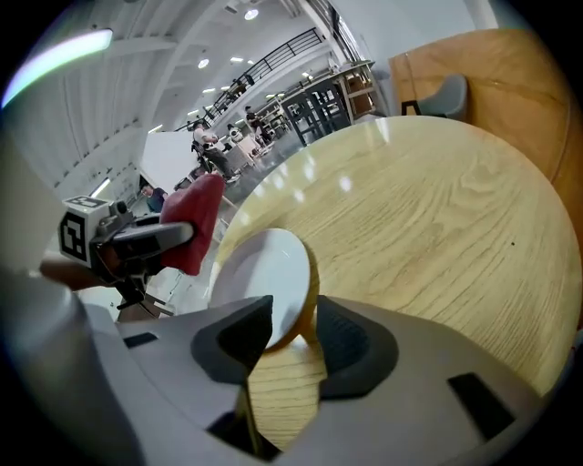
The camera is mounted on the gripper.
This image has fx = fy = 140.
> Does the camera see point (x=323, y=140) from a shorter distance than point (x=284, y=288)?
No
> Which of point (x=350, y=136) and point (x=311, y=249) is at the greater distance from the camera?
Point (x=350, y=136)
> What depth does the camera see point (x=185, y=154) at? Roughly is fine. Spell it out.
Three hundred sixty-eight centimetres
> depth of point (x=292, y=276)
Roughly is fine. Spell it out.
Fourteen centimetres
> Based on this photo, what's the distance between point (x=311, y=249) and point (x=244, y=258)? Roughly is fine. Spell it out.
Eleven centimetres
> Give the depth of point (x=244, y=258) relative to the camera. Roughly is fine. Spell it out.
Twenty centimetres
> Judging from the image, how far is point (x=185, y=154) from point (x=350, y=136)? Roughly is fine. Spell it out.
Five hundred sixty-two centimetres
